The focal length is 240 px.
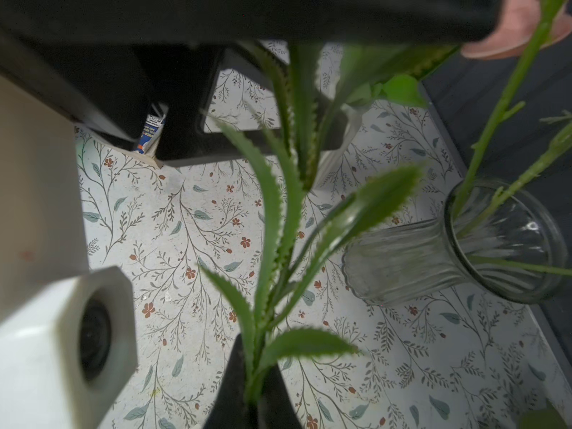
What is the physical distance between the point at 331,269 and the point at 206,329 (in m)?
0.209

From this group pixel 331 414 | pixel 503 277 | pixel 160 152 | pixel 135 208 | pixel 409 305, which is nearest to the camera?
pixel 160 152

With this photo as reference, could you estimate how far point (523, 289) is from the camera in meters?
0.211

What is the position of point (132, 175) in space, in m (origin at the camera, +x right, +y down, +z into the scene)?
(-0.268, -0.063, 0.384)

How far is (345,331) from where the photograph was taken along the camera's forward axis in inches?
14.68

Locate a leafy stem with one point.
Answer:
[271,229]

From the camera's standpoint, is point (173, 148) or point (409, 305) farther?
point (409, 305)

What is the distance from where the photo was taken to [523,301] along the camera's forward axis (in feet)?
0.678

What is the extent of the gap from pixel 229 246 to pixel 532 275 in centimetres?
32.8

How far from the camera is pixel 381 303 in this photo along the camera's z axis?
1.238 ft

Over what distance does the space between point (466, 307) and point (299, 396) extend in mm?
294

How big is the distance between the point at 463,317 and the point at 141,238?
0.520 m

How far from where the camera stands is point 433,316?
40.7 cm

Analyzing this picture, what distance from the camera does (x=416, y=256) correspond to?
260 millimetres

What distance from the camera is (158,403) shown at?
297 mm

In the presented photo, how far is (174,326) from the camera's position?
0.328 m

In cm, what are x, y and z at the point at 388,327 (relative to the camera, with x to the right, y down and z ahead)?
(15.1, 15.9, 38.8)
